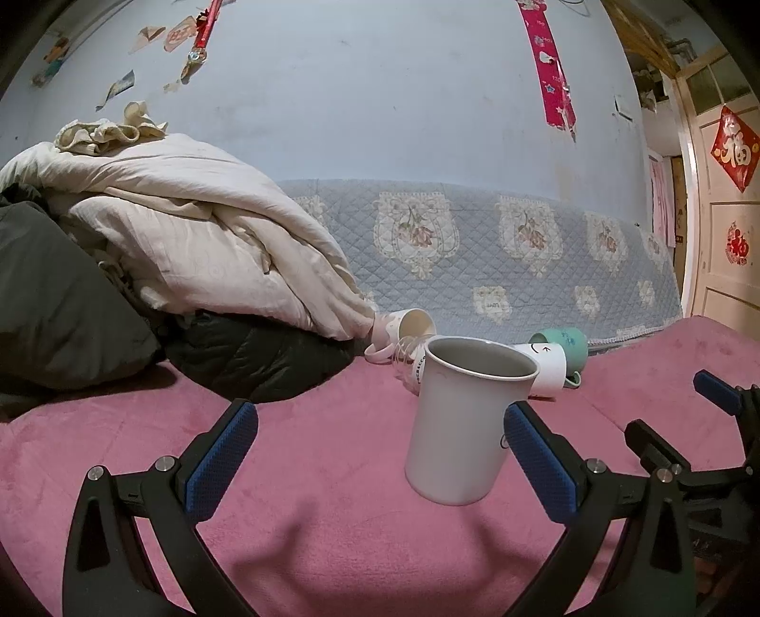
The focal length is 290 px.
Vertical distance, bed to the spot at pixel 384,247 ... 0.183m.
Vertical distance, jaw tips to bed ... 0.104m.
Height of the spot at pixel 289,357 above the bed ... 0.040m.
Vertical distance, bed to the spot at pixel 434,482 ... 0.020m.
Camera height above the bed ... 0.165m.
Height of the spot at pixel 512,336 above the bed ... 0.024m.
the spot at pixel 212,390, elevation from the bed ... 0.000m.
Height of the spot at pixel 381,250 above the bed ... 0.176m.
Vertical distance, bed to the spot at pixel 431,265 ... 0.153m.
